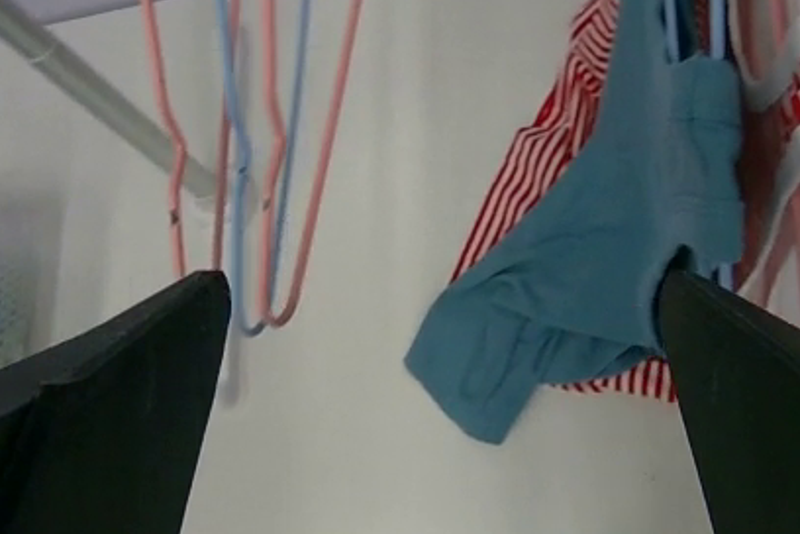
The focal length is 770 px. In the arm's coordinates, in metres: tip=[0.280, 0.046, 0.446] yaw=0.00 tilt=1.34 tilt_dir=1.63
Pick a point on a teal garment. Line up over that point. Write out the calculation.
Teal garment: pixel (553, 309)
Spot straight below the gripper: (605, 491)
Error right in the picture ≈ -0.023 m
Error up in the picture ≈ 0.122 m
Picture right, in the arm's axes = (cos(yaw), sin(yaw)) = (cos(0.00), sin(0.00)) = (1.000, 0.000)
Picture up, in the arm's axes = (-sin(yaw), cos(yaw)) = (0.000, 1.000)
Move = error right · picture right + error up · picture up = -0.023 · (1.000, 0.000) + 0.122 · (0.000, 1.000) = (-0.023, 0.122) m
Target = tip + move = (0.280, 0.046) + (-0.023, 0.122) = (0.257, 0.168) m
Distance to move = √((-0.023)² + 0.122²) = 0.124 m
Lined up already (within 0.02 m)? 0.124 ≥ 0.02, so no
